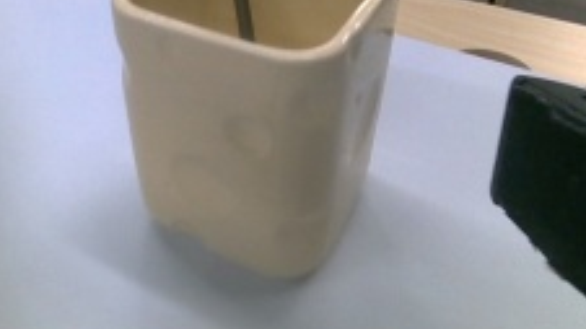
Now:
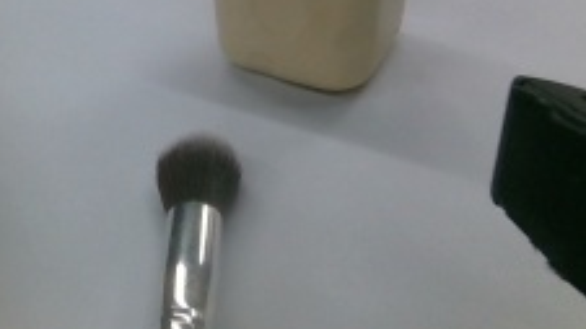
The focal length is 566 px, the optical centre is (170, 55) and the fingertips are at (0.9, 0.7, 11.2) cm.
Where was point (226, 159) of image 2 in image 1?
out of view
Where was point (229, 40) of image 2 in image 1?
[152, 199]
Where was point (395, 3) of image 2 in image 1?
[355, 174]
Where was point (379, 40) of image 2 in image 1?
[334, 220]
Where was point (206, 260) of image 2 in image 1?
out of view
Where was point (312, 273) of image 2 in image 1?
out of view
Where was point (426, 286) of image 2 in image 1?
out of view
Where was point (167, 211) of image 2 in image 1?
out of view
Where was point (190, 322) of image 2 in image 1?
out of view
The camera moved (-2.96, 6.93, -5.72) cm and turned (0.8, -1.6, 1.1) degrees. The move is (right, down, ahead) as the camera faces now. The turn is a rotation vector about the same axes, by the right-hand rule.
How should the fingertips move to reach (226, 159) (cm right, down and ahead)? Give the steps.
Same point in image 1: out of view, so can't triangulate
Depth by eye ≈ 21.4 cm
Right of the camera = (x − centre x) × depth ÷ focal length = (226 − 170) × 21.4 ÷ 566 = 2.1 cm
Down from the camera = (y − centre y) × depth ÷ focal length = (159 − 55) × 21.4 ÷ 566 = 3.9 cm
From the fingertips = (right, down, depth) − fingertips = (2.1, 3.9, 21.4) − (0.9, 0.7, 11.2) = (1.2, 3.2, 10.2) cm
Would the fingertips close on that exact spot? no
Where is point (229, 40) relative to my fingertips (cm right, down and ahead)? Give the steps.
Same point in image 1: (152, 199)
Lens distortion: small
Without the rotation = (152, 199) rotated by (-0.8, 1.6, -1.1) degrees = (171, 208)
Shift in y = 208 − 40 = 168 px
Pixels from centre = 208 − 55 = 153 px
Depth = (focal length × move down − pixels from centre × move ahead) ÷ shift = (566 × 6.93 − 153 × (-5.72)) ÷ 168 = (3922.38 − (-875.16)) ÷ 168 = 4797.54 ÷ 168 = 28.6 cm
Right of the camera = (x − centre x) × depth ÷ focal length = (229 − 170) × 28.6 ÷ 566 = 3.0 cm
Down from the camera = (y − centre y) × depth ÷ focal length = (40 − 55) × 28.6 ÷ 566 = -0.8 cm
From the fingertips = (right, down, depth) − fingertips = (3.0, -0.8, 28.6) − (0.9, 0.7, 11.2) = (2.1, -1.5, 17.4) cm
Would the fingertips close on that exact spot? no
